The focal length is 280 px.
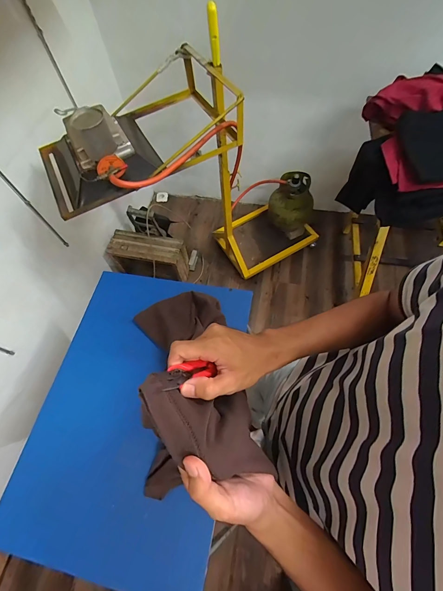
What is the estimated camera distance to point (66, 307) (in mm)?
1343

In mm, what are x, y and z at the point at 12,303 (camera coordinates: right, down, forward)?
(-796, 31, 1061)

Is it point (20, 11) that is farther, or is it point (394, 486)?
point (20, 11)

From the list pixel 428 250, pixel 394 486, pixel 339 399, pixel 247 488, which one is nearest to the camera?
pixel 394 486

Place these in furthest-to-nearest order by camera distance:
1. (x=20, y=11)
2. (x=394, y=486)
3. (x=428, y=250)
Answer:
(x=428, y=250) → (x=20, y=11) → (x=394, y=486)

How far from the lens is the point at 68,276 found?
1.32 metres

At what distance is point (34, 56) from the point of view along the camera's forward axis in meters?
1.02

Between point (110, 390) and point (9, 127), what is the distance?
1142 millimetres

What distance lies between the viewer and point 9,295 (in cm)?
104.4

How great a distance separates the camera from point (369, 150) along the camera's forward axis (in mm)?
926

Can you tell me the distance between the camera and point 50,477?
0.66 metres

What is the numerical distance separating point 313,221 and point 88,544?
1.79m

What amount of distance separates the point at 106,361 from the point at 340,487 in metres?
0.72

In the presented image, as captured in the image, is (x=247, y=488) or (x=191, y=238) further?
(x=191, y=238)

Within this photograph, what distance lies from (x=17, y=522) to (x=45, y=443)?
156mm

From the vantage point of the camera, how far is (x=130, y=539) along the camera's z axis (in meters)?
0.62

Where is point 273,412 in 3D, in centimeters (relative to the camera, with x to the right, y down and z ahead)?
(10.2, 22.9, 54.5)

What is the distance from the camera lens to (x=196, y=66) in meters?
0.95

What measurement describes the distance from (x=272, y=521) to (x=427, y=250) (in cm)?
167.8

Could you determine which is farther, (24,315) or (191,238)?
(191,238)

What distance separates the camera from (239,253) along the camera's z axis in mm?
1632

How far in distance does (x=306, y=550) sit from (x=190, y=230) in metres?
1.67

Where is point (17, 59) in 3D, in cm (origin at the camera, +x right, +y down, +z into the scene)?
(-74.1, -85.8, 101.4)
